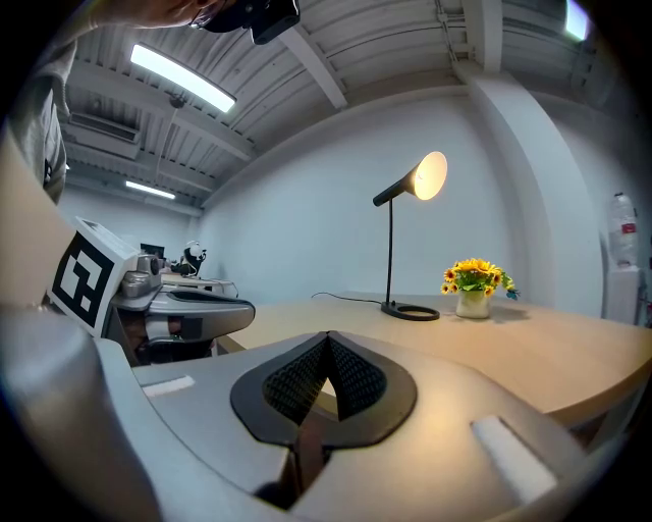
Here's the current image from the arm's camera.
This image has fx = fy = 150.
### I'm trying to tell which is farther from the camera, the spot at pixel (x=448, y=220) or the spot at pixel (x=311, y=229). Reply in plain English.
The spot at pixel (x=311, y=229) is deeper.

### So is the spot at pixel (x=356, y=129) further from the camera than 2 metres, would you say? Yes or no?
No.

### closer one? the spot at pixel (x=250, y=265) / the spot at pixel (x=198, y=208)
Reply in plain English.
The spot at pixel (x=250, y=265), I think.

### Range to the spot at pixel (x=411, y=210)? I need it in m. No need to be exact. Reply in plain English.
The spot at pixel (x=411, y=210) sits about 1.0 metres away.

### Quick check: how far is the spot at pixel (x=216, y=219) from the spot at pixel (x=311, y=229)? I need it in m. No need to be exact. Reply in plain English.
Best guess: 2.7 metres.

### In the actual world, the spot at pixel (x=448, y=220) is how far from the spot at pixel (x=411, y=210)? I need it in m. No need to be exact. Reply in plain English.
I'd say 0.3 metres.

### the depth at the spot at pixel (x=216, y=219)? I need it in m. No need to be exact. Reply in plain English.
Around 2.9 metres.

